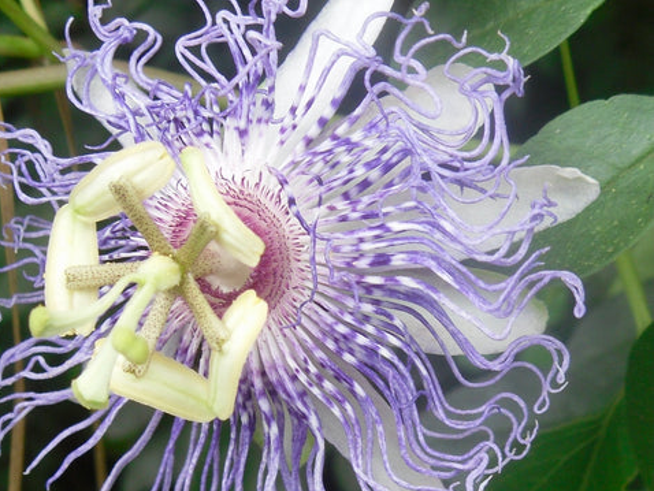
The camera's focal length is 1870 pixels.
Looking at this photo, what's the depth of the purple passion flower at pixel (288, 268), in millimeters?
Maybe 189 mm.
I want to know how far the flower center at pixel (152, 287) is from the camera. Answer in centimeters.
I'd estimate 17.0 cm.
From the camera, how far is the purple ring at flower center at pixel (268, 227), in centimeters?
Depth: 18.7 cm.
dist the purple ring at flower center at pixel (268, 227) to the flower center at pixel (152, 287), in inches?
I get 0.8 in.
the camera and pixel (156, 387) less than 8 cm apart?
No.
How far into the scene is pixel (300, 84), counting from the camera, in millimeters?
I'd estimate 178 mm.
